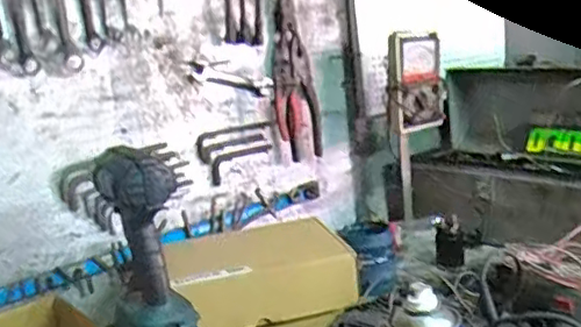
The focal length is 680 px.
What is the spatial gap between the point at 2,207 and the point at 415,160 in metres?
0.742

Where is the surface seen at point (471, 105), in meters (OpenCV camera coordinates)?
(0.423, -0.136, 1.584)

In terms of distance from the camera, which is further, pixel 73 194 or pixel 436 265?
pixel 436 265

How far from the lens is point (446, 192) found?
132.1 cm

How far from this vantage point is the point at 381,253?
1096 mm

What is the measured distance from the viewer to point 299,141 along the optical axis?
1.215 meters

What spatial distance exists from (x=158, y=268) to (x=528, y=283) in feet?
1.656

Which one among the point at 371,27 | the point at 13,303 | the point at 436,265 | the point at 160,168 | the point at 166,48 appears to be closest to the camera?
the point at 160,168

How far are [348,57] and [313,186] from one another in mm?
269

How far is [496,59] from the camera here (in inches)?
62.50

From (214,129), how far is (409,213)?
1.479 ft

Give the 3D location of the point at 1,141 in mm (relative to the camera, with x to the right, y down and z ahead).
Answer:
(-378, -29, 922)

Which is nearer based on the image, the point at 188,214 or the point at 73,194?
the point at 73,194

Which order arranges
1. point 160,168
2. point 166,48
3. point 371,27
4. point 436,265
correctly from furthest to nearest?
point 371,27 → point 436,265 → point 166,48 → point 160,168

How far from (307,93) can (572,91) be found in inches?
21.07

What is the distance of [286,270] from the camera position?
898mm

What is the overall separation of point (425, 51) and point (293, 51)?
0.818 ft

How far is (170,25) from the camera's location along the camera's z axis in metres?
1.060

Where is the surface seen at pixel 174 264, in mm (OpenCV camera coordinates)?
(-178, 157, 1069)

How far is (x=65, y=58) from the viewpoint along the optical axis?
953 mm

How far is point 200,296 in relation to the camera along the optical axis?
85.9 cm

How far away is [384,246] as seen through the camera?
43.34 inches

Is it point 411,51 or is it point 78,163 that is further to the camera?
point 411,51
